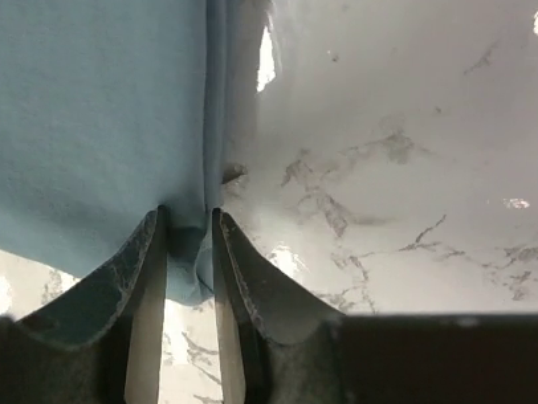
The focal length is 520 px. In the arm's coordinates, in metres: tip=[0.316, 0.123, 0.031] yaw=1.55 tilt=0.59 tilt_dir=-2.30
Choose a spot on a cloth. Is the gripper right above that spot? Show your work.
Cloth: at (1, 5)
Where the gripper would land: (192, 219)
Error right in the image: about -0.059 m
Error up in the image: about 0.056 m
Image right, in the arm's axes = (cos(yaw), sin(yaw)) = (cos(1.55), sin(1.55)) = (0.021, 1.000)
Image up, in the arm's axes = (-sin(yaw), cos(yaw)) = (-1.000, 0.021)
Move = error right * image right + error up * image up = -0.059 * (0.021, 1.000) + 0.056 * (-1.000, 0.021) = (-0.057, -0.058) m
Goal = tip + move = (0.316, 0.123) + (-0.057, -0.058) = (0.259, 0.065) m
Length of the move = sqrt((-0.057)^2 + (-0.058)^2) = 0.081 m
Lined up (within 0.02 m)? 0.081 >= 0.02, so no
